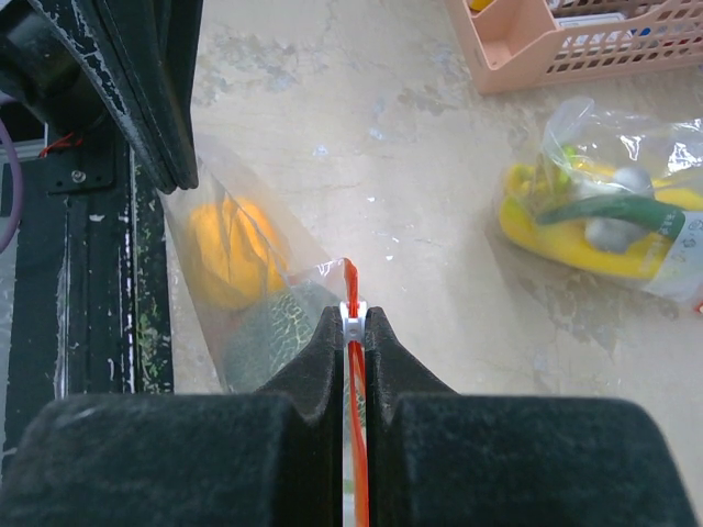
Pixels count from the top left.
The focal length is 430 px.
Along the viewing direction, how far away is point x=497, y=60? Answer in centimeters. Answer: 55.4 cm
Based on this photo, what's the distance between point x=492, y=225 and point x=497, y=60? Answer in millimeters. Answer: 235 mm
